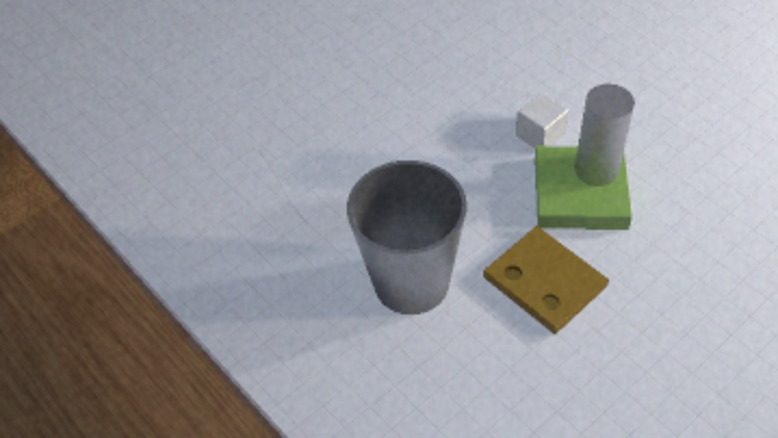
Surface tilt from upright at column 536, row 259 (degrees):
90
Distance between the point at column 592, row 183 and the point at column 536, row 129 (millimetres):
63
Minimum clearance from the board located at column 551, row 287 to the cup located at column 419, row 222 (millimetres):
22
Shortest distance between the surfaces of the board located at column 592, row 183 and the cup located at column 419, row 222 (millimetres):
73
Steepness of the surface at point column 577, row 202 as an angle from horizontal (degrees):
0
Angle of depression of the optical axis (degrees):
52
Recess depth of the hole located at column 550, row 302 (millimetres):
4
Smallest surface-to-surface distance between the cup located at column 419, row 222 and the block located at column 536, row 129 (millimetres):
124
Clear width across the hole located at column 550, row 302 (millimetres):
13
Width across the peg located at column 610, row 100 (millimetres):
33
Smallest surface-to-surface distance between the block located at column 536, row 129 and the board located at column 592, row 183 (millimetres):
5
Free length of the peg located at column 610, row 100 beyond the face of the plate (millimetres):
70
